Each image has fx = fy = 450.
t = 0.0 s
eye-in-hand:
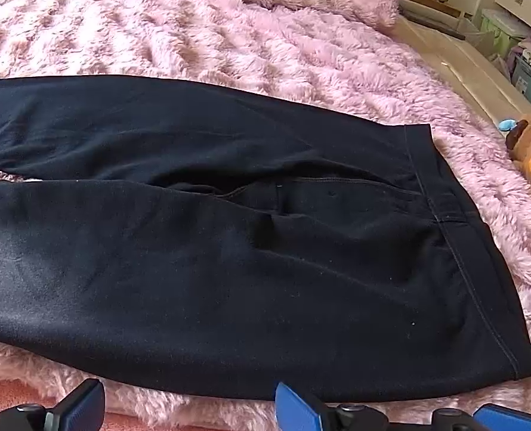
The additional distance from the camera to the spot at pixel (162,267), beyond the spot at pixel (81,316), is 5.0 cm.
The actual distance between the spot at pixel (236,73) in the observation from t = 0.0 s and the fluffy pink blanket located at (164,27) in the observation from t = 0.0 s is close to 18.8 cm.
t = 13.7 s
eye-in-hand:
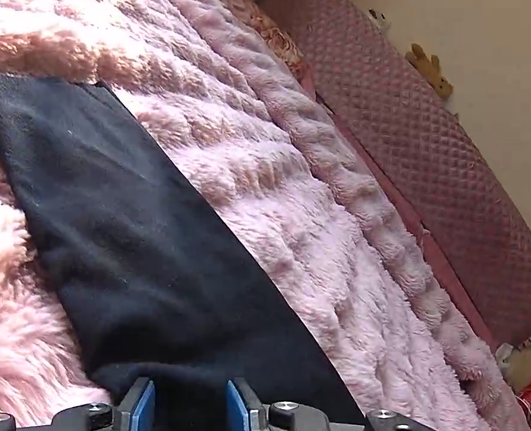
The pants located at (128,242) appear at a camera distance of 19.0 cm.
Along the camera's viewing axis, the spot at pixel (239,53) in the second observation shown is 85.8 cm out.
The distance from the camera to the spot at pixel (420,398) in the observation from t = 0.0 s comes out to 31.0 cm.
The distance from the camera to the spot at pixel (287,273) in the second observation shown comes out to 31.3 cm.
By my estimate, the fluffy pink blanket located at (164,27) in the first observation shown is 72.9 cm from the camera.
